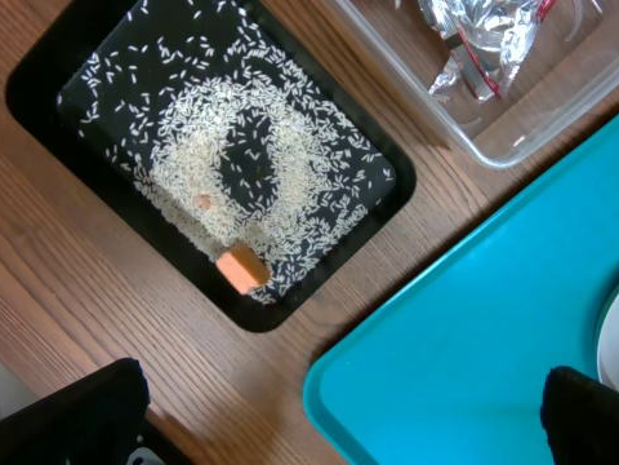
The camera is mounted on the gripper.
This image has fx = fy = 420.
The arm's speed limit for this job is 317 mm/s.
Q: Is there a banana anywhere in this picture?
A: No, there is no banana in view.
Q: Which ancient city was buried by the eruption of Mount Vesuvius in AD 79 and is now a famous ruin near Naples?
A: Pompeii was buried by that eruption.
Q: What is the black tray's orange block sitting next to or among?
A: Scattered white rice-like grains
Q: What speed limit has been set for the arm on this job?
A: The arm's speed limit is 317 mm/s.
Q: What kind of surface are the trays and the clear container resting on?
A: They are resting on a brown surface with a wood grain.
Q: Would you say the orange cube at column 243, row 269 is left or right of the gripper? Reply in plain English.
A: Looks like left.
